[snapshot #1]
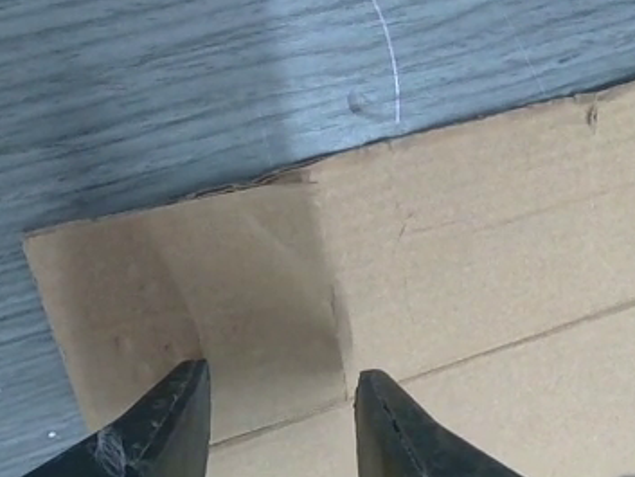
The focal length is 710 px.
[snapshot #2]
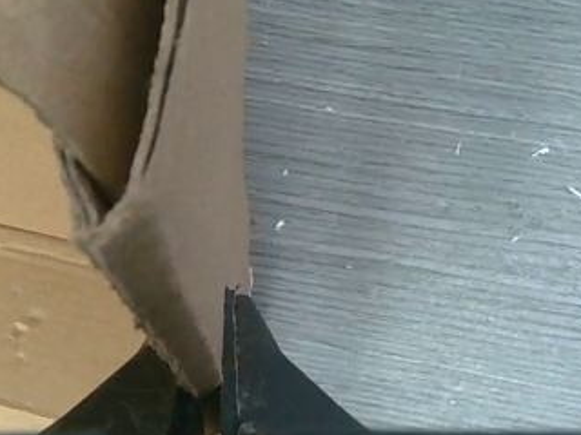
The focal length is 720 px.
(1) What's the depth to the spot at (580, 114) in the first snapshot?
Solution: 16.4 centimeters
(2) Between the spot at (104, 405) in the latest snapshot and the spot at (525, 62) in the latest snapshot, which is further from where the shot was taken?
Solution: the spot at (525, 62) in the latest snapshot
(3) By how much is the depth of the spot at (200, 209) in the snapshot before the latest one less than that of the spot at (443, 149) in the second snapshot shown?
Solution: 9.6 centimeters
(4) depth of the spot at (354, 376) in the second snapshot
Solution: 24.1 centimeters
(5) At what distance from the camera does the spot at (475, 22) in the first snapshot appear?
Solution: 14.9 centimeters
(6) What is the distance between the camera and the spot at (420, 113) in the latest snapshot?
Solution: 23.6 centimeters
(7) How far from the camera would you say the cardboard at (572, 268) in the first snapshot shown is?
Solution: 17.8 centimeters
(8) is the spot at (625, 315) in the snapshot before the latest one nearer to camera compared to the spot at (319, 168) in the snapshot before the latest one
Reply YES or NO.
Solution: NO
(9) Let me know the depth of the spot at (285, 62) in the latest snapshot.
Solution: 23.6 centimeters
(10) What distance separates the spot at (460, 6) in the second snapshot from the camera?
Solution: 23.4 centimeters
